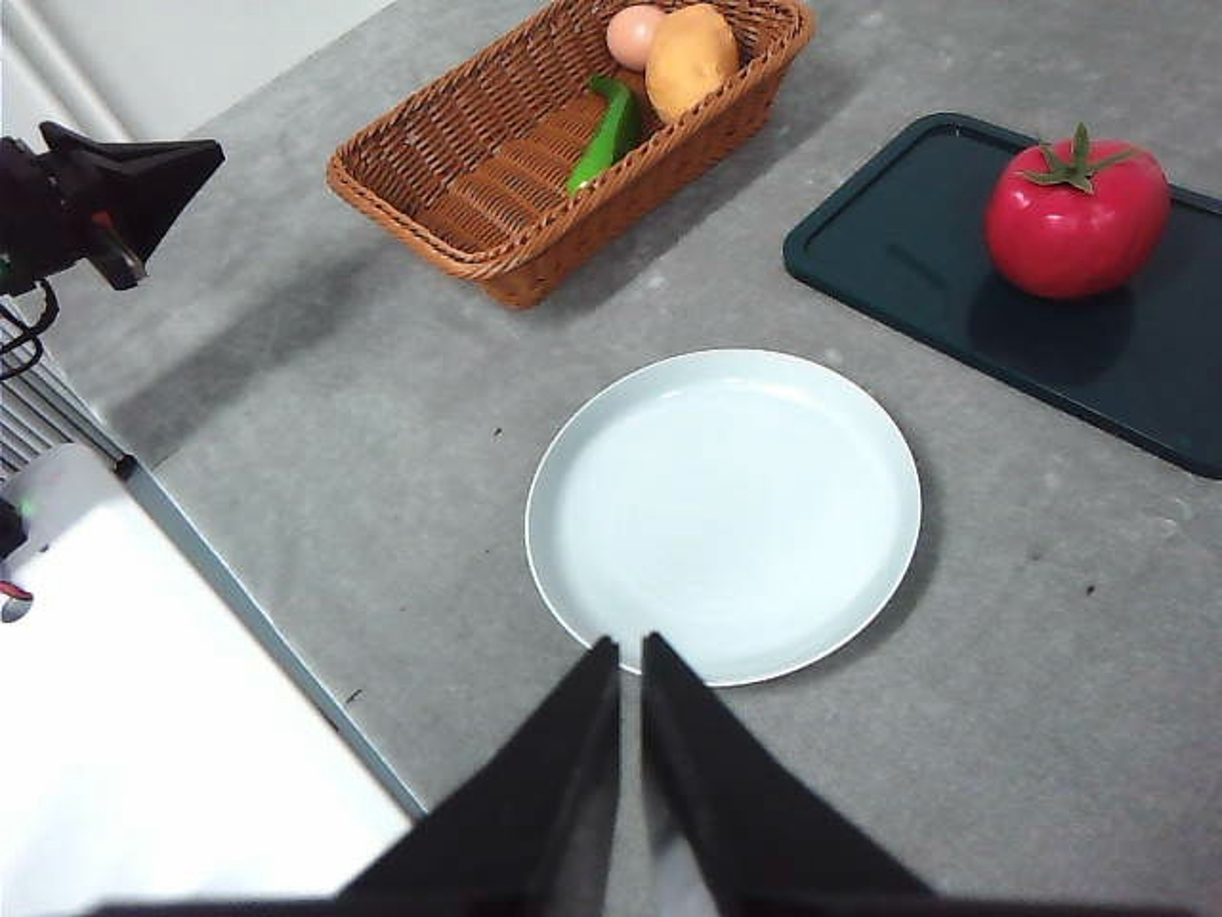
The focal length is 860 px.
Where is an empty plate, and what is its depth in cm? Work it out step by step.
Location: (631, 497)
Opposite edges: (542, 455), (907, 568)
Size in pixels = √((907 - 542)² + (568 - 455)²) = 382 px
Real size ≈ 18.4 cm
Distance from the camera = focal length × real size / size in pixels = 860 × 18.4 / 382 = 41.4 cm
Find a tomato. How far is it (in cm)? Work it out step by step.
Location: (1074, 214)
Opposite edges: (1045, 297), (1104, 140)
Size in pixels = √((1104 - 1045)² + (297 - 140)²) = 168 px
Real size ≈ 7.7 cm
Distance from the camera = focal length × real size / size in pixels = 860 × 7.7 / 168 = 39.4 cm
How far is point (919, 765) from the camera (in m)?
0.335
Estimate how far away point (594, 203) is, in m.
0.483
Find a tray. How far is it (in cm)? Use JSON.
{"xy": [898, 260], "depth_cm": 48.4}
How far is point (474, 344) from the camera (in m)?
0.523
